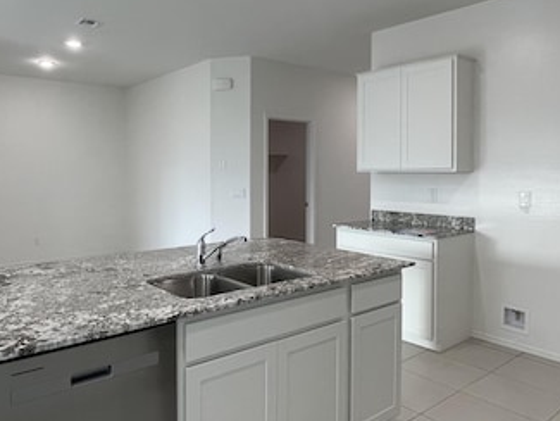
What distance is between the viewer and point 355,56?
5.38m

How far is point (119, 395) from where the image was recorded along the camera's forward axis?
1422mm

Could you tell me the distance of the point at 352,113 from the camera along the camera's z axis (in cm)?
642

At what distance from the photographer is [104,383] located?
1373 mm

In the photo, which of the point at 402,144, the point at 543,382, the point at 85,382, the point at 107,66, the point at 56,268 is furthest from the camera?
the point at 107,66

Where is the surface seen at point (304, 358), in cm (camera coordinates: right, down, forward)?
(8, 62, 199)

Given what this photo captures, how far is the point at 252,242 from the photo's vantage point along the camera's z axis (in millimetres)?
2935

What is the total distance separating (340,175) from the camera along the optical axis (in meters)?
6.30

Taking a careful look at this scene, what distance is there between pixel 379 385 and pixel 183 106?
174 inches

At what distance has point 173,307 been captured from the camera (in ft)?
5.07

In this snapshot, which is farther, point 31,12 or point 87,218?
point 87,218

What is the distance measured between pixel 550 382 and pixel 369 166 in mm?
1995

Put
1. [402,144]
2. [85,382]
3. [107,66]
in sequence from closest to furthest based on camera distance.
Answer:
[85,382]
[402,144]
[107,66]

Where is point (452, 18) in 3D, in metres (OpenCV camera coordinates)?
(1.42, -1.65, 3.90)

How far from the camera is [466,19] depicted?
3829mm

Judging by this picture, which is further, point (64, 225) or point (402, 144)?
point (64, 225)

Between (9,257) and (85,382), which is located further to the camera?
(9,257)

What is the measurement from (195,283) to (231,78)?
3.60 metres

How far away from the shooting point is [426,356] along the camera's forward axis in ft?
11.9

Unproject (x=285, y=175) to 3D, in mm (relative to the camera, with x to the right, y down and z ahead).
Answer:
(20, -590, 7110)

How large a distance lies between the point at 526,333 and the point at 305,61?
3637 millimetres

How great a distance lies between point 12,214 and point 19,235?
1.04 feet

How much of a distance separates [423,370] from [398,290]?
3.91 ft
